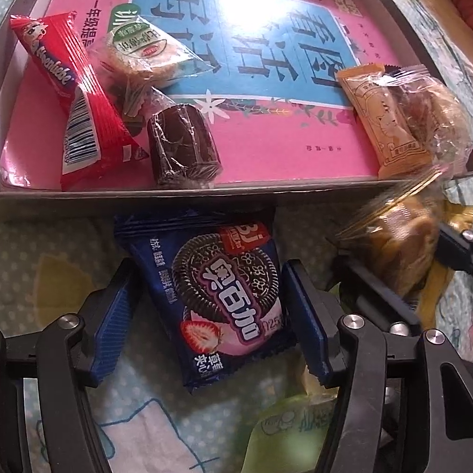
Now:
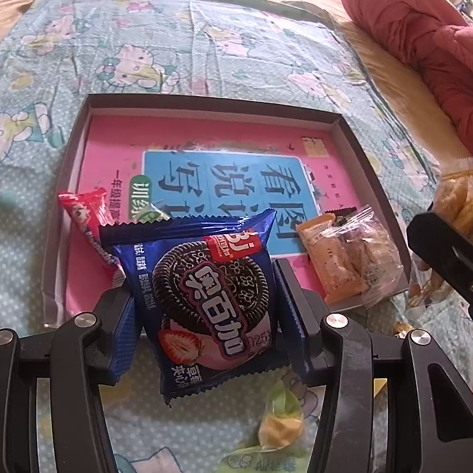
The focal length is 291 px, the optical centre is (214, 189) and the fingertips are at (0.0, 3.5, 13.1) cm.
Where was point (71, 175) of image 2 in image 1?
[34, 5]
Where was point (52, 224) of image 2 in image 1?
out of view
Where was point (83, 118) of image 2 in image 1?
out of view
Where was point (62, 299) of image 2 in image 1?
out of view
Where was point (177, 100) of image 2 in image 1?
out of view
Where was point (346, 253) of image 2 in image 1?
[403, 113]
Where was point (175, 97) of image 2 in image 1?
out of view
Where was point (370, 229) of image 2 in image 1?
[434, 83]
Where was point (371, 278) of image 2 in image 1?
[440, 146]
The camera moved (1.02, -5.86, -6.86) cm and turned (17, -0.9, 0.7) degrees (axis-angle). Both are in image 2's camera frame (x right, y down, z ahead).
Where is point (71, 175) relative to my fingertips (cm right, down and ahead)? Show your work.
Match in image 1: (34, 5)
Lens distortion: too large to triangulate
Depth by eye: about 22.8 cm
Right of the camera: about -12.3 cm
Down from the camera: about -1.3 cm
From the fingertips = (right, down, depth) - fingertips = (-12.3, -1.3, 22.8) - (0.0, 3.5, 13.1) = (-12.3, -4.8, 9.7) cm
Between the fingers? no
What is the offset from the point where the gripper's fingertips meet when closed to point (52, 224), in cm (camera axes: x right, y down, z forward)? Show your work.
Match in image 1: out of view, so can't triangulate
Depth by eye: about 18.5 cm
Right of the camera: about -11.7 cm
Down from the camera: about 2.5 cm
From the fingertips = (right, down, depth) - fingertips = (-11.7, 2.5, 18.5) - (0.0, 3.5, 13.1) = (-11.7, -1.0, 5.4) cm
Between the fingers? no
